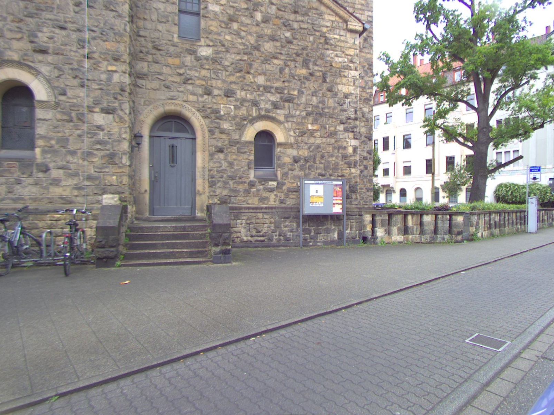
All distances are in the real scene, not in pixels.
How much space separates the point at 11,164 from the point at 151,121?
3.20 m

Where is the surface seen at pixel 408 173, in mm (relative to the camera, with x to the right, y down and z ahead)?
(18406, -4599, 47191)

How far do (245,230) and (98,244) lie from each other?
395 centimetres

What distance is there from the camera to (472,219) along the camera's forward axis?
12.6 metres

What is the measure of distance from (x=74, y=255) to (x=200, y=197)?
11.6ft

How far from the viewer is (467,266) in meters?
7.55

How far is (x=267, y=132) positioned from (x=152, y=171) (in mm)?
3458

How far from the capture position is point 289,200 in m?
10.3

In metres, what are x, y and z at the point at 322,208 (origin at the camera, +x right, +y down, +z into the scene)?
(1.37, 0.01, 10.23)

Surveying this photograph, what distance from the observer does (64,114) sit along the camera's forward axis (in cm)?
786

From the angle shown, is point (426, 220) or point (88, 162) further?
point (426, 220)

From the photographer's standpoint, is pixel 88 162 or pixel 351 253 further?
pixel 351 253

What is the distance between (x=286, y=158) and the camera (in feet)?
33.7

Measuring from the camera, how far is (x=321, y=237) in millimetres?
10457

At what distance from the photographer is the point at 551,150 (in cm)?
3414

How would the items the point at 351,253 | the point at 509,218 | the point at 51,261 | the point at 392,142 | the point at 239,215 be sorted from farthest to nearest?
the point at 392,142
the point at 509,218
the point at 239,215
the point at 351,253
the point at 51,261

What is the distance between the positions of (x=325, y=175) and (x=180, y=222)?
4477mm

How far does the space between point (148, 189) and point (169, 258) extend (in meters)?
2.75

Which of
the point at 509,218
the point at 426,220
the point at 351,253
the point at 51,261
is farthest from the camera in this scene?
the point at 509,218

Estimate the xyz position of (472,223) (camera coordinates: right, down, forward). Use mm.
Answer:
(7373, 602, 12643)

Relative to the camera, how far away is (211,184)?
31.8 ft

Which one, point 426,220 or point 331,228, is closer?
point 331,228

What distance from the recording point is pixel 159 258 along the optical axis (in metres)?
7.51
